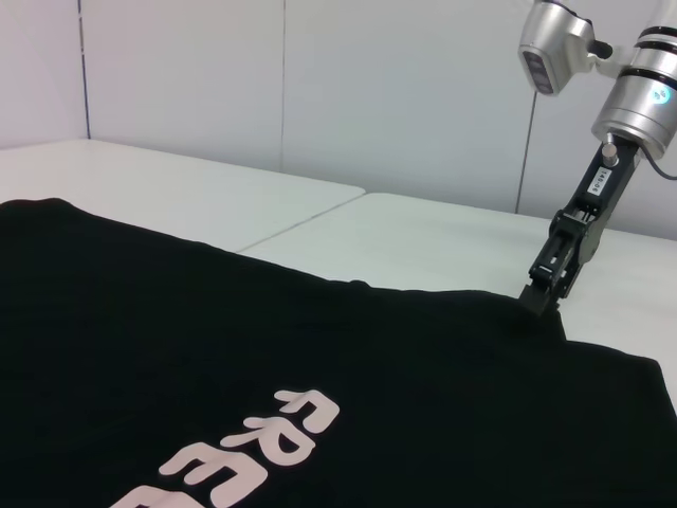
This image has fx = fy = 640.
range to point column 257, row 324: 49.3 cm
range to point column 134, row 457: 34.3 cm
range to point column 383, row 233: 72.8 cm
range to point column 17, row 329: 46.6 cm
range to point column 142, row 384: 40.9 cm
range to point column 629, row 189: 78.4 cm
